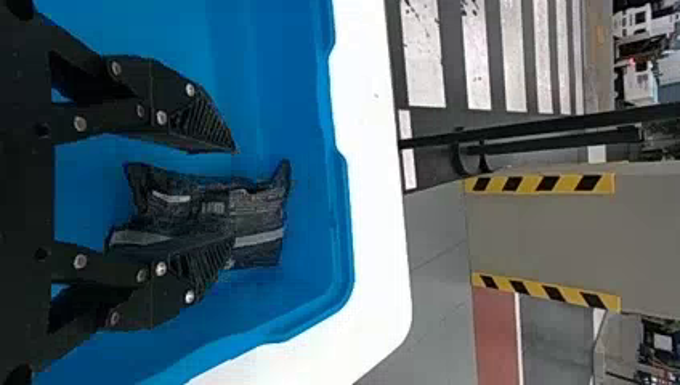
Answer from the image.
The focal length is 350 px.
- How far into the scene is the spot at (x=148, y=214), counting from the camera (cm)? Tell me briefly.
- 21 centimeters, roughly.
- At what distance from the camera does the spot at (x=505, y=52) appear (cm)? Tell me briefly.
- Looks like 282 centimeters.
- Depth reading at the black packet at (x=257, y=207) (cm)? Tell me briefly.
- Approximately 25 centimeters.
